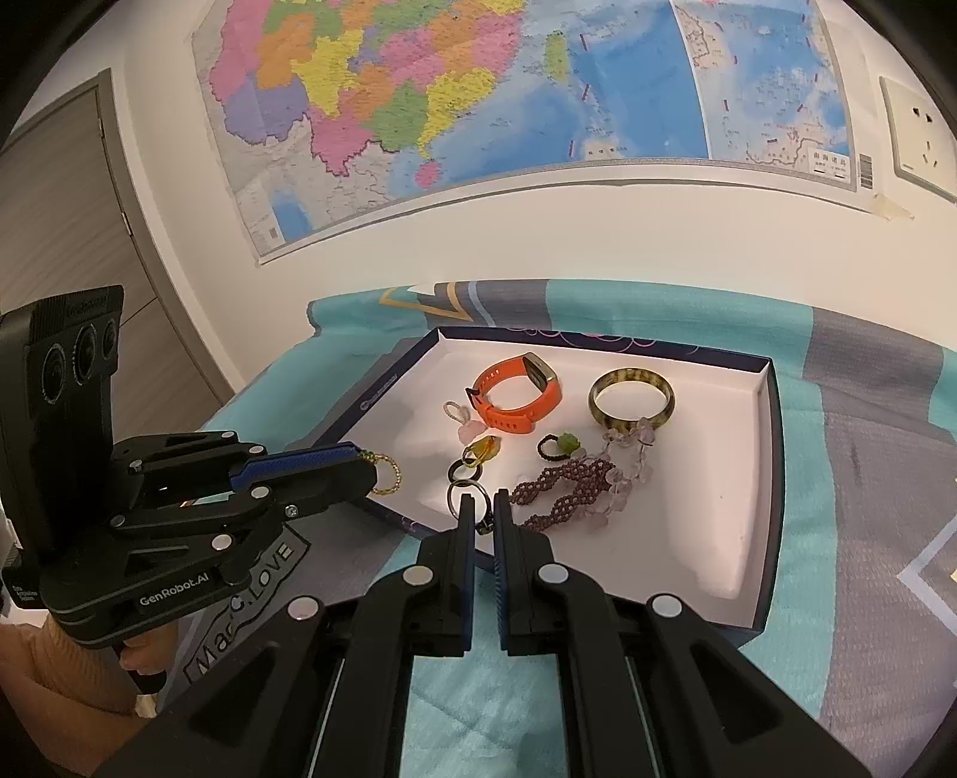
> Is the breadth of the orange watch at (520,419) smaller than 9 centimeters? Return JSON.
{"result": true}
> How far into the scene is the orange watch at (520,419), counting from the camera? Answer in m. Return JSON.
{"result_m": 0.241}
